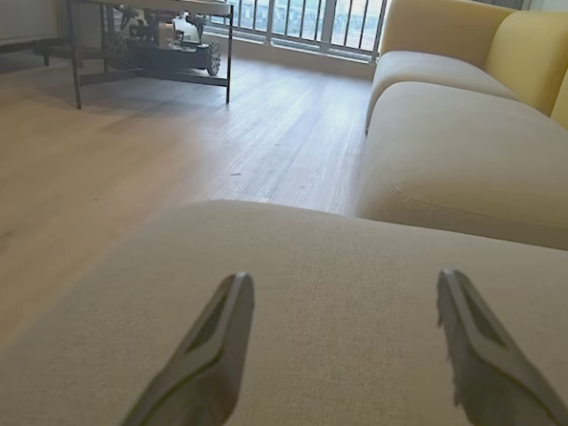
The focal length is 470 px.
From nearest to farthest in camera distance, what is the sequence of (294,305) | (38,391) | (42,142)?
1. (38,391)
2. (294,305)
3. (42,142)

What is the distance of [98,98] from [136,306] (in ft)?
6.494

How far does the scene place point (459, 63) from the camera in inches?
86.20

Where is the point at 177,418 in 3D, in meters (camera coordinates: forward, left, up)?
(0.067, 0.015, -0.029)

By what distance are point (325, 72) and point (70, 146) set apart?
6.889 ft

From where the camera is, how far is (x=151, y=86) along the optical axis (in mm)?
2403

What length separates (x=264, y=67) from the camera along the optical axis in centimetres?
320.4

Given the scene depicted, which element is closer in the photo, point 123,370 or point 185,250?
point 123,370

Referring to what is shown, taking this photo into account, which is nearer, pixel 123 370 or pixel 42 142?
pixel 123 370

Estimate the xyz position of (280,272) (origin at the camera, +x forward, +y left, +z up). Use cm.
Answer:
(38.8, 0.2, -4.9)

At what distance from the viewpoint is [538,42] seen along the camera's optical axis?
5.502 feet

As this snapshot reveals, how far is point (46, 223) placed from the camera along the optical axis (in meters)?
1.172

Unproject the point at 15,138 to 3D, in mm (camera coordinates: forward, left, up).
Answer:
(1629, 879, 249)

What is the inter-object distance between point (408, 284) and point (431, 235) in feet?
0.367

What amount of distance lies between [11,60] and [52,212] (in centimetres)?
181.2

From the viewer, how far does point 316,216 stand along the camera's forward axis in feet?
1.652

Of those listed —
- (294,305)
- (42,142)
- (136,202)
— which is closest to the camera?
(294,305)

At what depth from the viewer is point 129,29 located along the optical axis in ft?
8.664

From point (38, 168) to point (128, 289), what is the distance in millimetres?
1232

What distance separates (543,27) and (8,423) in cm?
201.6

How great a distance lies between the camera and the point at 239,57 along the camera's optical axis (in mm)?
3472

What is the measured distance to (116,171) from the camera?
1.463m

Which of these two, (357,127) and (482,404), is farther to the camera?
(357,127)
